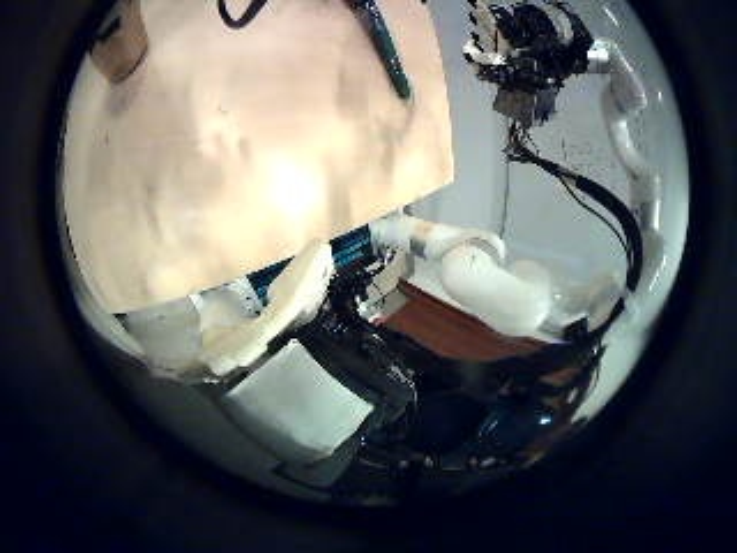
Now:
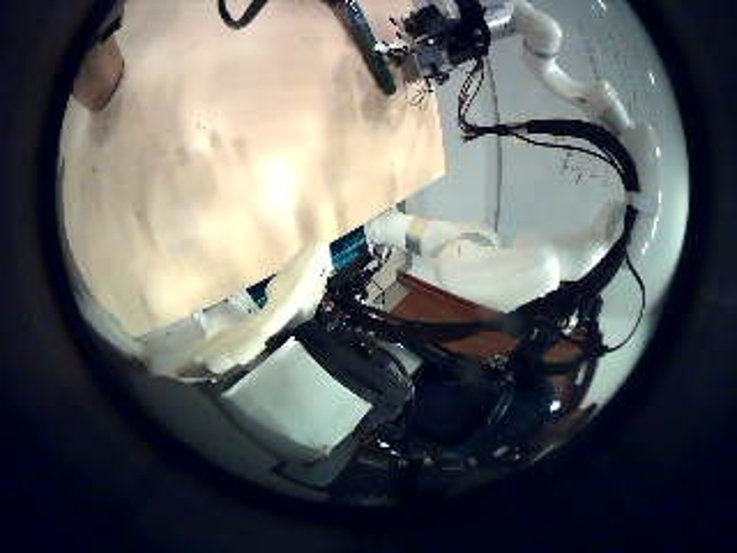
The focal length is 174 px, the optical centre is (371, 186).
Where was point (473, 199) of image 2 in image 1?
[480, 210]
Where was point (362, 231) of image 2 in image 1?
[367, 230]
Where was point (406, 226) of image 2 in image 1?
[411, 229]
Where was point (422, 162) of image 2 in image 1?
[431, 166]
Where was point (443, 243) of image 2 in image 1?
[447, 248]
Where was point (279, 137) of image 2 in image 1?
[293, 131]
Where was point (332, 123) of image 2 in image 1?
[346, 122]
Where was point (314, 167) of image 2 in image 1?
[325, 163]
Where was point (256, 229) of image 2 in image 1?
[263, 219]
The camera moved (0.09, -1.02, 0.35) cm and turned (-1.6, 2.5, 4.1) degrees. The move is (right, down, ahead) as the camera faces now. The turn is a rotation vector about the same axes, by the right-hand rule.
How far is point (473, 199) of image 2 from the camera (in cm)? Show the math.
Match in image 1: (480, 210)
Lens distortion: too large to triangulate
Depth ≈ 108.7 cm
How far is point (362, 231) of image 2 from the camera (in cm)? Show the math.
Match in image 1: (367, 230)
Lens distortion: small
Corrected for the turn = (367, 230) rotated by (1.6, -2.5, -4.1) degrees = (362, 225)
Disparity in y = 225 - 231 = -6 px, too small to triangulate
Depth ≈ 47.1 cm
